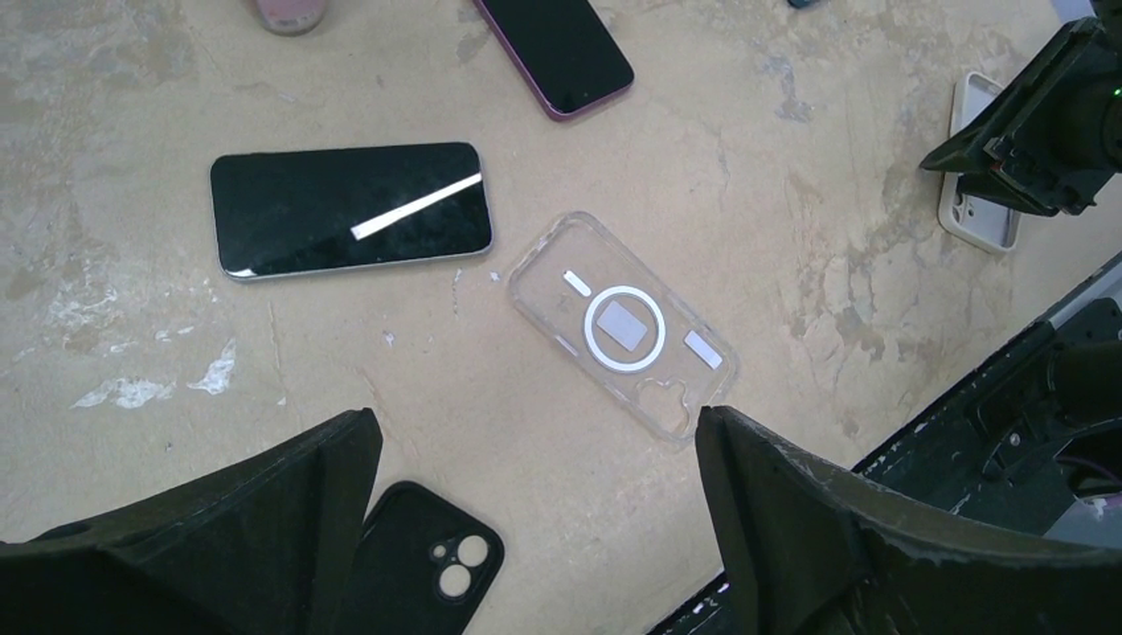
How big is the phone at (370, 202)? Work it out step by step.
Actual size ≈ 14.4 cm
Edge pixels: (214, 220), (483, 190)
Apparent size = √((483 − 214)² + (220 − 190)²) = 271 px
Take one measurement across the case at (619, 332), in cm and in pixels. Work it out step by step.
Actual size ≈ 7.8 cm
Edge pixels: (584, 371), (664, 286)
Apparent size = √((664 − 584)² + (371 − 286)²) = 117 px
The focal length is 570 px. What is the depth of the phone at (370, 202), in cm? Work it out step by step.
Distance = focal length × actual size ÷ apparent size = 570 × 14.4 ÷ 271 = 30.3 cm
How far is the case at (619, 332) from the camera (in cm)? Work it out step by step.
Distance = focal length × actual size ÷ apparent size = 570 × 7.8 ÷ 117 = 38.0 cm
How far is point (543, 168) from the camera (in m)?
0.362
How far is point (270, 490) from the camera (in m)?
0.093
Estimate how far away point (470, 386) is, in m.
0.327
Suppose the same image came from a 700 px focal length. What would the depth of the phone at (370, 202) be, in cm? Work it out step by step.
Distance = focal length × actual size ÷ apparent size = 700 × 14.4 ÷ 271 = 37.2 cm
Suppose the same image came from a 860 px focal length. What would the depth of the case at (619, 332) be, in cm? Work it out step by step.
Distance = focal length × actual size ÷ apparent size = 860 × 7.8 ÷ 117 = 57.3 cm
